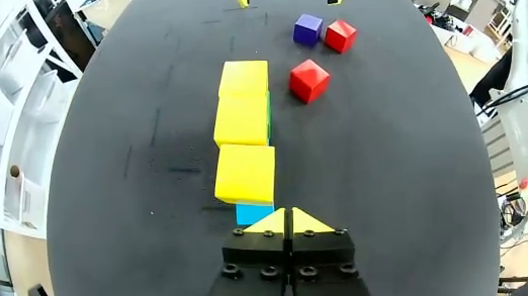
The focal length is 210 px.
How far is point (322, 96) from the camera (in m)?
0.24
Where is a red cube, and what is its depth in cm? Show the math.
Pixel: (309, 79)
Edge pixels: (294, 94), (321, 67)
Apparent size = sqrt((321 - 294)^2 + (94 - 67)^2) = 38 px
True size ≈ 4.1 cm
Distance = focal length * true size / apparent size = 210 * 4.1 / 38 = 22.7 cm
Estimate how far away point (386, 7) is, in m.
0.35
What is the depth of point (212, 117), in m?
0.22
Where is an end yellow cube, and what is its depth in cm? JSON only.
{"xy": [243, 77], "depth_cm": 13.9}
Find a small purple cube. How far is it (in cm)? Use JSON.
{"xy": [309, 26], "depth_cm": 25.1}
